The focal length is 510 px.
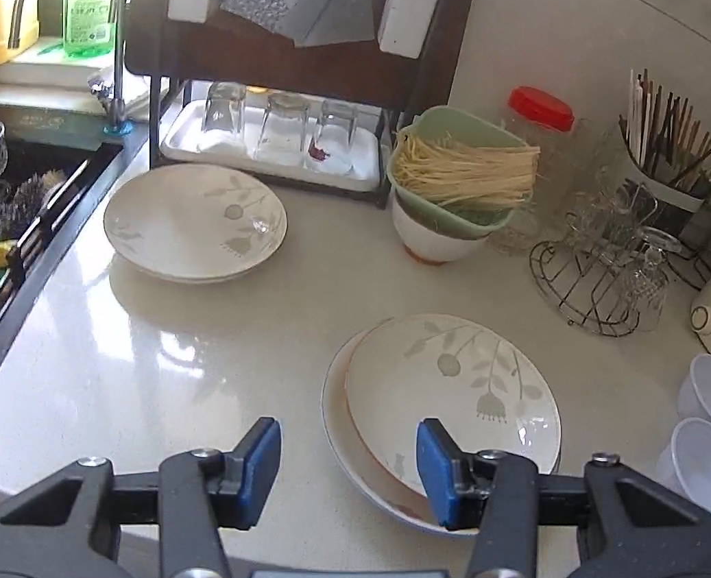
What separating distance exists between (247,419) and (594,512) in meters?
0.333

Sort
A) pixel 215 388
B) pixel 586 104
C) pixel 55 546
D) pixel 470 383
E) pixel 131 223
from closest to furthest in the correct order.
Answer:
pixel 55 546 → pixel 215 388 → pixel 470 383 → pixel 131 223 → pixel 586 104

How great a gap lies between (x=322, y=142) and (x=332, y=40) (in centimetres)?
15.2

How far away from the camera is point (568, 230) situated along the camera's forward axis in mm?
585

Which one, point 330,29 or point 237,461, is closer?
point 237,461

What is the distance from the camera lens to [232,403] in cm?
38.6

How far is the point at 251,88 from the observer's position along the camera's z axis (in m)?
0.598

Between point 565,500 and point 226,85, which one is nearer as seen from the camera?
point 565,500

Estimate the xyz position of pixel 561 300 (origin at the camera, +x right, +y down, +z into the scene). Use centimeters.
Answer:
(24.8, 1.2, 58.4)

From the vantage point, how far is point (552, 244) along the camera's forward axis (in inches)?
25.98

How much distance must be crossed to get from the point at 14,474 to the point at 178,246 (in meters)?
0.275

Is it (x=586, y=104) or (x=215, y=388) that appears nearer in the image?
(x=215, y=388)

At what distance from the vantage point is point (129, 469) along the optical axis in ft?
1.059

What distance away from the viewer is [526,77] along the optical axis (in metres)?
0.646

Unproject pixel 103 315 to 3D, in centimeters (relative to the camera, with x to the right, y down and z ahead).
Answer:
(-22.2, 2.1, 41.4)

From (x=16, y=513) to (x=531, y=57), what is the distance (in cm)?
72.7

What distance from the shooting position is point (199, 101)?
672 mm

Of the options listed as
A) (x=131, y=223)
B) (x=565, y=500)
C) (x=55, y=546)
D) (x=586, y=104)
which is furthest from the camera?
(x=586, y=104)

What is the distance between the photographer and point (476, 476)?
10.3cm

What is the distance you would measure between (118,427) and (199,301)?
14.6 cm

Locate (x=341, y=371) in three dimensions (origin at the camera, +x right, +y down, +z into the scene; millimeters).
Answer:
(-11, 63, 390)

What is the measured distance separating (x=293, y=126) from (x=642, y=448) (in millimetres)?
550

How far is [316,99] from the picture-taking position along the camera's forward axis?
23.99 inches
